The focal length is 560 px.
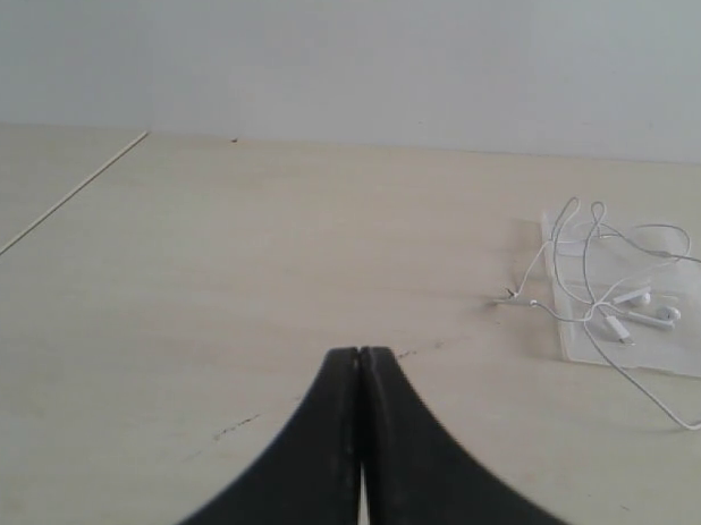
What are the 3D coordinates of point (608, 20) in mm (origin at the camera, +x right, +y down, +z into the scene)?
(265, -248, 569)

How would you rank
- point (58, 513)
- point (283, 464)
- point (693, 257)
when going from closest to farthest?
point (283, 464)
point (58, 513)
point (693, 257)

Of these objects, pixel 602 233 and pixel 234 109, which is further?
pixel 234 109

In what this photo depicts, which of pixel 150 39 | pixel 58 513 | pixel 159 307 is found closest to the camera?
pixel 58 513

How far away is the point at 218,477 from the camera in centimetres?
31.7

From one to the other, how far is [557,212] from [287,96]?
0.34 meters

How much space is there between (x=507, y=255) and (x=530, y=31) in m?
0.26

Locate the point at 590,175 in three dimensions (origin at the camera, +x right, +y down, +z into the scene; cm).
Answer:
(26.7, -9.8, 62.2)

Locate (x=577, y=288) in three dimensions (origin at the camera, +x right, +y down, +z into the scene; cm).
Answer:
(18.3, 2.1, 45.3)

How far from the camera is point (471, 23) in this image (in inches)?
23.27

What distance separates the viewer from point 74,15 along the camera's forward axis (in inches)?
25.83

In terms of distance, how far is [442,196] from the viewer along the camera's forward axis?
58.5cm

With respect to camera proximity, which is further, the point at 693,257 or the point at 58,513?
the point at 693,257

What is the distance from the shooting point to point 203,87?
684 millimetres

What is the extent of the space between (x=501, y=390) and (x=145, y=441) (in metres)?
0.22

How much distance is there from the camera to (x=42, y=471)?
0.32 metres

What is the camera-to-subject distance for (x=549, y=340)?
1.324 feet

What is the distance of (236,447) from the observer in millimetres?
333

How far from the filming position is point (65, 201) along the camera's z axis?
0.58 meters

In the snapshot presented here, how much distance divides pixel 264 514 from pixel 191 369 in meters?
0.34

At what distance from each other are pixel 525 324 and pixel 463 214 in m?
0.17

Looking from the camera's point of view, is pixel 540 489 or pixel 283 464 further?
pixel 540 489

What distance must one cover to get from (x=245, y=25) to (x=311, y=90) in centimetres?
10.2
